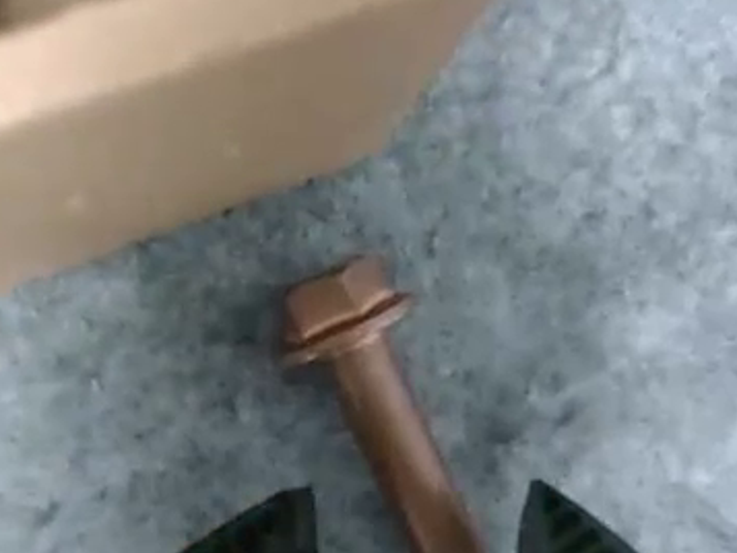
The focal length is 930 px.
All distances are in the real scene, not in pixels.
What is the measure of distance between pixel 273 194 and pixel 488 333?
0.037 meters

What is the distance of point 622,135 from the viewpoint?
0.465ft

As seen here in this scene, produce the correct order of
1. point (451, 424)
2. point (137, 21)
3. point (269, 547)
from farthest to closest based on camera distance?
point (451, 424) → point (269, 547) → point (137, 21)

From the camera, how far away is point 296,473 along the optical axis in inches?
5.16

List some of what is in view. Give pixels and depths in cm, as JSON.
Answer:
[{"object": "copper bolt", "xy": [370, 380], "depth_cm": 12.2}, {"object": "cardboard box", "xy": [126, 133], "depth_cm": 7.7}]

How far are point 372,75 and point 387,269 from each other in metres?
0.050

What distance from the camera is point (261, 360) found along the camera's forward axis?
132 mm

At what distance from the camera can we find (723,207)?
0.143 m

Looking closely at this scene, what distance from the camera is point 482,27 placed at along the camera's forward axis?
0.461ft

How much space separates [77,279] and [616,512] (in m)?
0.085

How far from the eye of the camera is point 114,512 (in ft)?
0.418

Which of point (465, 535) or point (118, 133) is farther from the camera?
point (465, 535)

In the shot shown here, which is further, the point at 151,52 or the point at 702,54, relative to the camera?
the point at 702,54

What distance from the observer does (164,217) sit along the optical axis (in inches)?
4.75

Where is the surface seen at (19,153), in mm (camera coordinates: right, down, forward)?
(-26, -9, 71)

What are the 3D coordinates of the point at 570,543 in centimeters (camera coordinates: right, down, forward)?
(2.4, 3.2, 10.8)

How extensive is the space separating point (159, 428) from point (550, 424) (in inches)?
2.23

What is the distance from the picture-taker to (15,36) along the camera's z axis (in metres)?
0.064
